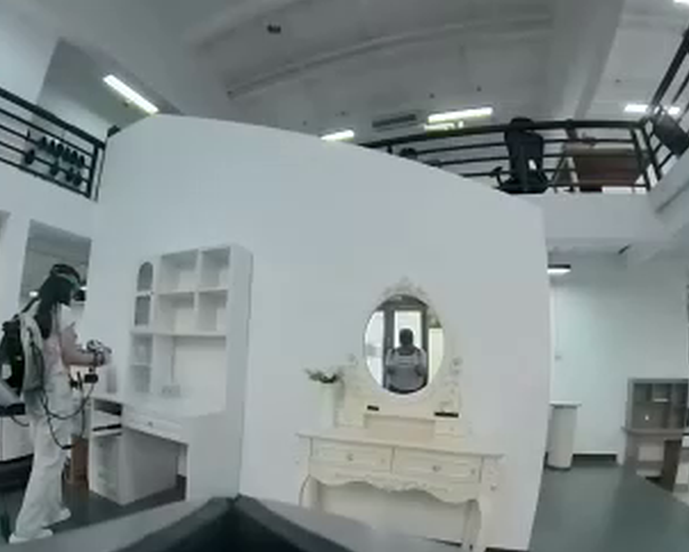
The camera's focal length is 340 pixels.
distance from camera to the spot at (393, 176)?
2.40 meters
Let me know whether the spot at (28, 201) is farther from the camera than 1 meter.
yes
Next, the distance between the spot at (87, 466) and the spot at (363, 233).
2.64 meters
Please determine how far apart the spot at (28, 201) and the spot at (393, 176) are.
3.27 meters
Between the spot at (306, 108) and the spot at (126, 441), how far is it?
7.03 meters
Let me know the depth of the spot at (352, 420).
1.91 meters
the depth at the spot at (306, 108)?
7.06 meters
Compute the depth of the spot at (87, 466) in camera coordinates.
1.82 meters
